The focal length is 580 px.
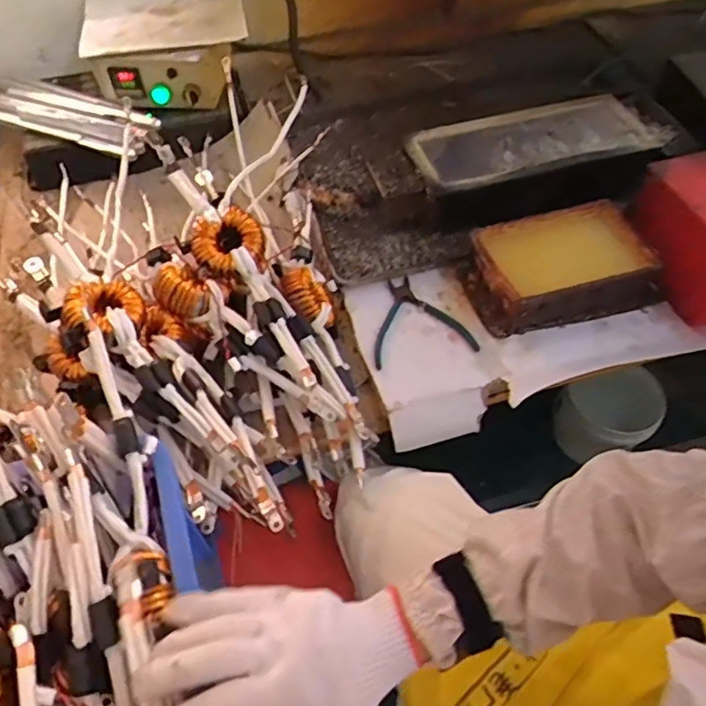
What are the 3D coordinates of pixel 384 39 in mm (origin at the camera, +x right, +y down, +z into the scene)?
(72, -712, 1324)

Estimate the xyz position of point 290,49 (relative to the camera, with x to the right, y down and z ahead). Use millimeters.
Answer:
(-116, -562, 1080)

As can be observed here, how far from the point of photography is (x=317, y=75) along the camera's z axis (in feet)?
3.666

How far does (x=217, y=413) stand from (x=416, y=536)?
230 millimetres

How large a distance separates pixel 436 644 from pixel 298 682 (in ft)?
0.304

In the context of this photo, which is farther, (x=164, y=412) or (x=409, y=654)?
(x=164, y=412)

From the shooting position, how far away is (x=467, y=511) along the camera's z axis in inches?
24.62

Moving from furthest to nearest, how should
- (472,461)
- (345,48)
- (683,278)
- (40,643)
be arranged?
(472,461) > (345,48) > (683,278) > (40,643)

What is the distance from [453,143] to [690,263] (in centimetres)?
35.1

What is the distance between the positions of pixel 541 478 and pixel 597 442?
191 mm

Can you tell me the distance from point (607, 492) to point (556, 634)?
0.101m

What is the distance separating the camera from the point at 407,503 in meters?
0.602

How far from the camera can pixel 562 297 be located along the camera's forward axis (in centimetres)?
70.4

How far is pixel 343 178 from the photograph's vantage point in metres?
0.936

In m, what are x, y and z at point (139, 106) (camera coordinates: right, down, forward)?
(-0.354, -0.410, 0.968)

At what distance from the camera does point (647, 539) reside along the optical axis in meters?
0.354

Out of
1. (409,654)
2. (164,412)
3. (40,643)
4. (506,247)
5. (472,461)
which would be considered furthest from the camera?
(472,461)

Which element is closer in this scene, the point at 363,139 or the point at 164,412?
the point at 164,412

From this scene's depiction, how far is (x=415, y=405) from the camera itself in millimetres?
684

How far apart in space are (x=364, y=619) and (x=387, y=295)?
17.93 inches

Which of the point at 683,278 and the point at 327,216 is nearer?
the point at 683,278

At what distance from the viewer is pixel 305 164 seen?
93.9cm

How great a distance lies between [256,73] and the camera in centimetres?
112.0
